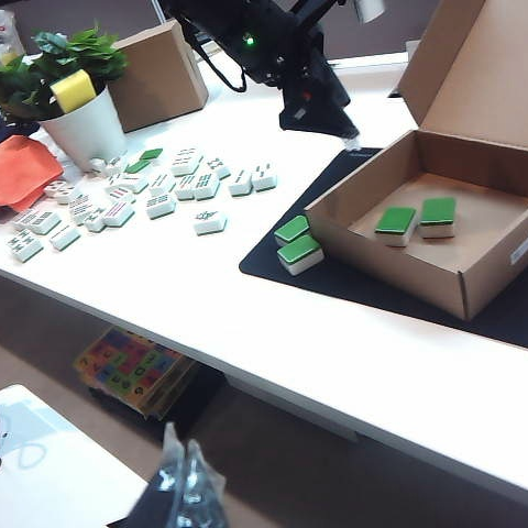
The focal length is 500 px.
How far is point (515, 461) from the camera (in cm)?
35.3
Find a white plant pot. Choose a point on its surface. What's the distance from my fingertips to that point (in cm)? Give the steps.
Where the fingertips would meet: pixel (183, 457), depth ≈ 9.6 cm
White plant pot: pixel (88, 132), depth ≈ 103.4 cm
Forward = object depth - fingertip depth = 103.4 - 9.6 = 93.8 cm
Right of the fingertips ≈ -28.4 cm
Down from the fingertips ≈ -30.5 cm
Distance = √(forward² + right² + down²) = √(93.8² + (-28.4)² + (-30.5)²) = 102.6 cm
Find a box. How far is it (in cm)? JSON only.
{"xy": [162, 87], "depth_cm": 112.4}
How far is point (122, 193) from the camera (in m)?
0.907
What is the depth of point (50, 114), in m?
1.022
